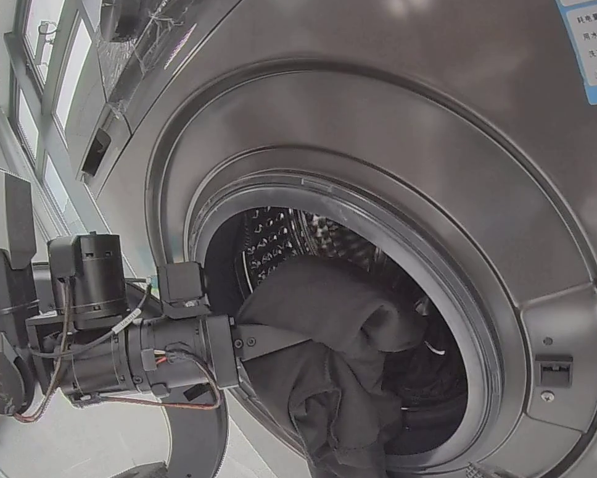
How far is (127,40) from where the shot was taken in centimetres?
21.7

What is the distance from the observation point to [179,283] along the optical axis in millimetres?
226

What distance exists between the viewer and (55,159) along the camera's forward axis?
2143 mm

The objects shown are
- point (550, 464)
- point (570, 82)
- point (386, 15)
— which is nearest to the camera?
point (570, 82)

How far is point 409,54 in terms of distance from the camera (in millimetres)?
127

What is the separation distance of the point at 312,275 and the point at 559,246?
16.3cm

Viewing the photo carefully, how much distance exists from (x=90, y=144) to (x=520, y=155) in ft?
1.289

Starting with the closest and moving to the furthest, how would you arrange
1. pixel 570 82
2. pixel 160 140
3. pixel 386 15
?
pixel 570 82 → pixel 386 15 → pixel 160 140

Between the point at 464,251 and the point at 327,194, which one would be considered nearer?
the point at 464,251

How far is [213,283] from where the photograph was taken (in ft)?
1.125

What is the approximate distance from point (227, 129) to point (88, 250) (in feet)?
0.416

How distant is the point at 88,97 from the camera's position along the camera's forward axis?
30.2cm

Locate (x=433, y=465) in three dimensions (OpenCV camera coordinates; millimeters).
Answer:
(125, 204, 232)

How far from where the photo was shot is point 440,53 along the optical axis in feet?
0.392

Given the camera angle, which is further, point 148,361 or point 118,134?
point 118,134

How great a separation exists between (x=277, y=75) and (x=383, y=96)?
62mm

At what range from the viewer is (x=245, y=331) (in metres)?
0.228

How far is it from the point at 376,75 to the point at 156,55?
163 millimetres

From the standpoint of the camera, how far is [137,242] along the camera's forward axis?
0.387 m

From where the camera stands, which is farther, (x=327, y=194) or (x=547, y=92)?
(x=327, y=194)

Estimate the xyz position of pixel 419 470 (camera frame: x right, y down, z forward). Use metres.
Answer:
(0.118, 0.218, 0.244)

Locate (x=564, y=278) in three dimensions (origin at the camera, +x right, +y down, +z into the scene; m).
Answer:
(0.125, 0.013, 0.122)

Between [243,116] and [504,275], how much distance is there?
0.587 ft
